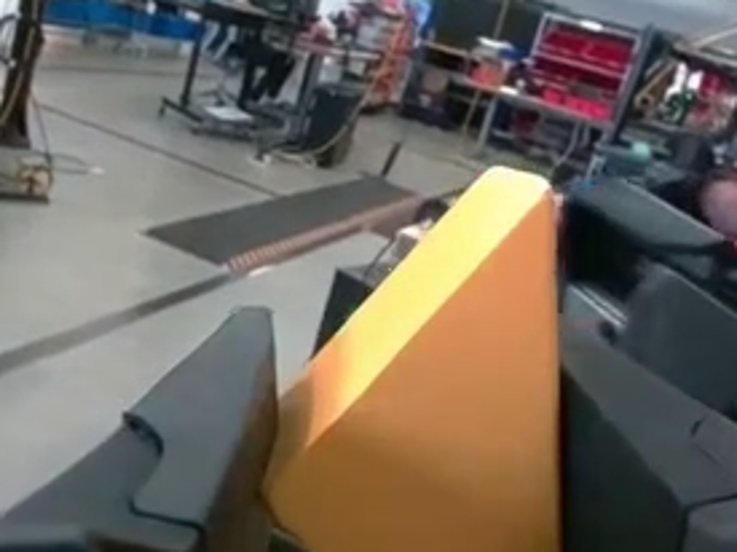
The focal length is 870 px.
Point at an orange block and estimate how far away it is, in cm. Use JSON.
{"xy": [416, 491], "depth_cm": 8.3}
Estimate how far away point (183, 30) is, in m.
5.640
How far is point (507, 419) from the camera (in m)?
0.084
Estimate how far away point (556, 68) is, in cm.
551.6
